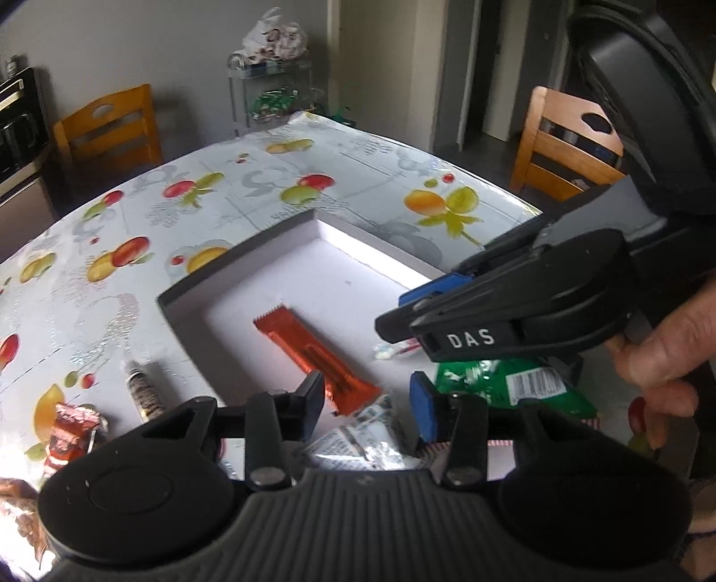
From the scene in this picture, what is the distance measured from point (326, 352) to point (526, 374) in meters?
0.145

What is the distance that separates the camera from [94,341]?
0.256 meters

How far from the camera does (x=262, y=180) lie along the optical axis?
18.51 inches

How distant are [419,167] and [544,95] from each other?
65.3 centimetres

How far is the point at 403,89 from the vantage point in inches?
80.67

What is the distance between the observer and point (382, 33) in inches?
63.78

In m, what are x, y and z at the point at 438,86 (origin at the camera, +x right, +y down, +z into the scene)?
(0.537, -1.507, 1.978)

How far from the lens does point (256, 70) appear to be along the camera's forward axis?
1029 mm

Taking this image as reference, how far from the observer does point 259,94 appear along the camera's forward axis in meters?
1.203

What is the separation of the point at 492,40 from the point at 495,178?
156.8 cm

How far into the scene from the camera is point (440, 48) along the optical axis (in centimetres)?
175.1

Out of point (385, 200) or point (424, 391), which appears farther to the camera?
point (385, 200)

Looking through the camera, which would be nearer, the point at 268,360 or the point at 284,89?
the point at 268,360

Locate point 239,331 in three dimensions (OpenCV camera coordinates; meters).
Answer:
(-0.106, 0.028, 0.272)

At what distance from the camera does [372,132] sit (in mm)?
2073

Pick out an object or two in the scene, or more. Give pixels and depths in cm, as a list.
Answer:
- orange snack bar (313,354): 24.5 cm
- green packet (515,385): 16.2 cm
- white box (251,264): 31.4 cm

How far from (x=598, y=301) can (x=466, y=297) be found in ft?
0.175

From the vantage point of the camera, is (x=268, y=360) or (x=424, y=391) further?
(x=268, y=360)
